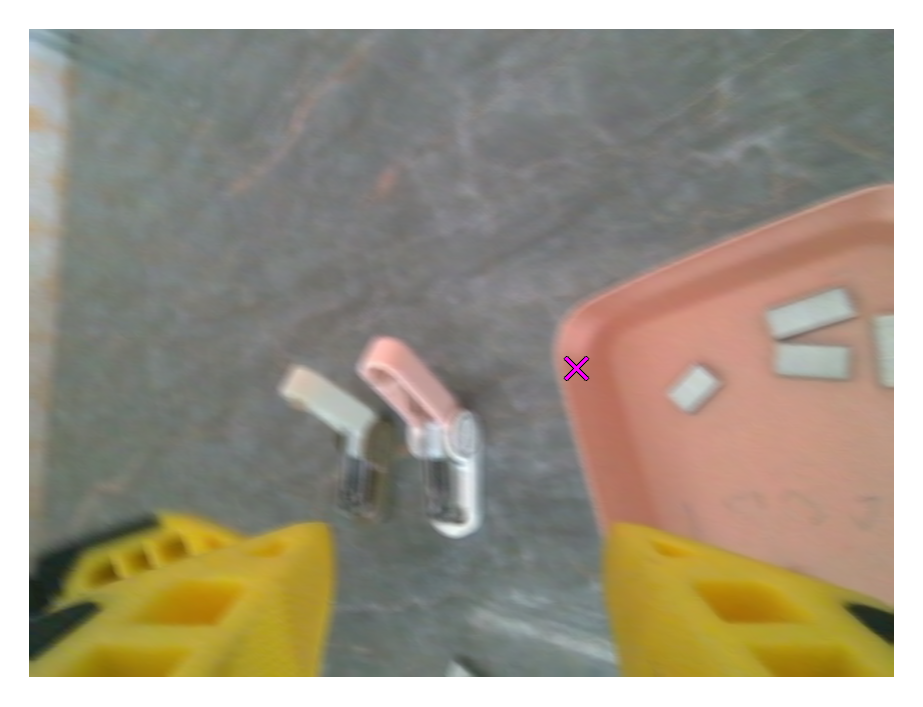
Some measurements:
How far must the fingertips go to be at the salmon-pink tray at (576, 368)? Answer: 0.134 meters.
